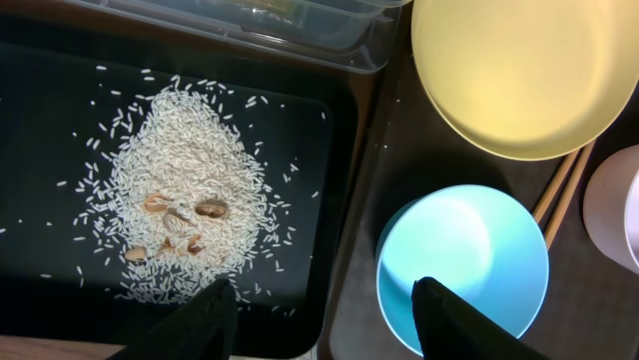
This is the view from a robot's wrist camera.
Q: What is the lateral distance, with direction, from the gripper tips to the black tray near 52,55 in mm? Return JSON. Count right as positive.
A: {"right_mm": -185}
Q: How much reach is still needed along the approach axis to get level with the black tray near 52,55 in mm? Return JSON.
A: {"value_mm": 164}
Q: What is the lateral distance, with direction, from the gripper tips to the yellow plate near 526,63 in mm? Return JSON. Use signs: + is right.
A: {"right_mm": 163}
Q: Up-down offset from the TCP line to the black tray near 52,55, per the wrist camera in mm? Return JSON. Count up as positive.
A: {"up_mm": 53}
Q: 100 mm forward along the gripper axis — would that still leave it short of the yellow plate? Return JSON.
A: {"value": true}
